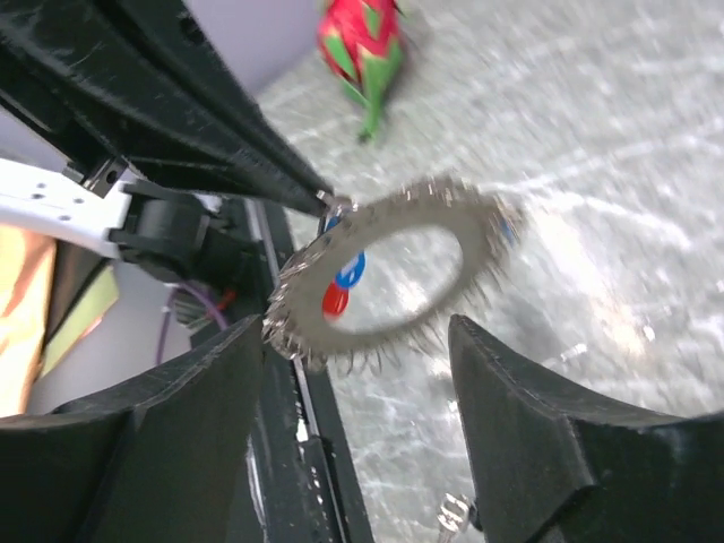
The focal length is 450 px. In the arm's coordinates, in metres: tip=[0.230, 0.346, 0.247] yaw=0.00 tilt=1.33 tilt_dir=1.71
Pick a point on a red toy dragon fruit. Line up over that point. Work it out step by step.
Red toy dragon fruit: at (360, 39)
Where the gripper would land: (511, 405)
Error right in the picture ~ -0.091 m
Error up in the picture ~ 0.358 m
Picture right, in the arm's axes = (cos(yaw), sin(yaw)) = (cos(0.00), sin(0.00)) = (1.000, 0.000)
Picture up, in the arm's axes = (-sin(yaw), cos(yaw)) = (0.000, 1.000)
Move = error right * picture right + error up * picture up = -0.091 * (1.000, 0.000) + 0.358 * (0.000, 1.000) = (-0.091, 0.358) m
Goal = tip + move = (0.230, 0.346) + (-0.091, 0.358) = (0.139, 0.704) m
Distance to move = sqrt((-0.091)**2 + 0.358**2) = 0.369 m
Lined up already (within 0.02 m)? 0.369 >= 0.02, so no
